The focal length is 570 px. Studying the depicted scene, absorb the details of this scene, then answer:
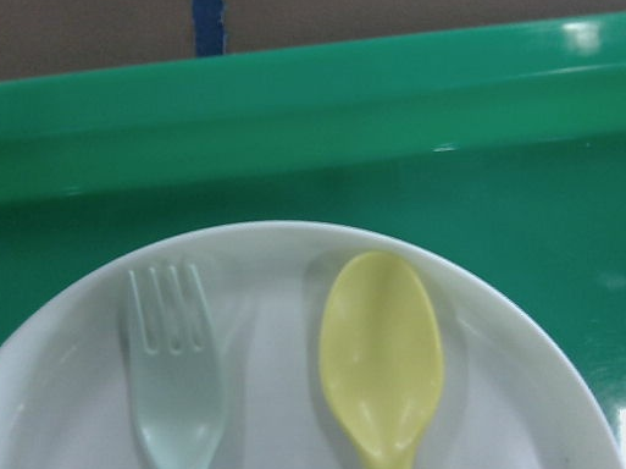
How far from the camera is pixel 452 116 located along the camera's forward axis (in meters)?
0.152

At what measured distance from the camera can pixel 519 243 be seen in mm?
165

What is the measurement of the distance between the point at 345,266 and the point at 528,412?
6.4cm

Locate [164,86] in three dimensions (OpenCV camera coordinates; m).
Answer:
(-0.035, -0.035, 0.135)

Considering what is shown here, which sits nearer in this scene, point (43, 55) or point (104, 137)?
point (104, 137)

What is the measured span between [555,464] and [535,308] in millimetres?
43

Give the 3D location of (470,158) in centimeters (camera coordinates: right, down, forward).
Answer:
(4.6, -2.2, 16.6)

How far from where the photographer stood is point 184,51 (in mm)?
172

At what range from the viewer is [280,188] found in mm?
167

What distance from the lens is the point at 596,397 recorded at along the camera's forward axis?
0.162 metres

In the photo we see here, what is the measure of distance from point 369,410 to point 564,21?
108 millimetres

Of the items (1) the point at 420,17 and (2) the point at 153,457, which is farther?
(1) the point at 420,17

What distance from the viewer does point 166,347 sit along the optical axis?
15.1 centimetres

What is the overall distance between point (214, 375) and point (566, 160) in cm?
11.9

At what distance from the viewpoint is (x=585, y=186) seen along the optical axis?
166mm

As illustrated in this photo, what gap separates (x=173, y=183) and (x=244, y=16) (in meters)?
0.055

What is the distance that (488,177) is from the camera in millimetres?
166

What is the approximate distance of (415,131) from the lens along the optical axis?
6.20 inches

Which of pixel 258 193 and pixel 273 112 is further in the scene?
pixel 258 193

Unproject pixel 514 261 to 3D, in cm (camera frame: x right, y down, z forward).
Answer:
(5.9, 0.8, 16.5)

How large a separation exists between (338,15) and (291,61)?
4.7 centimetres
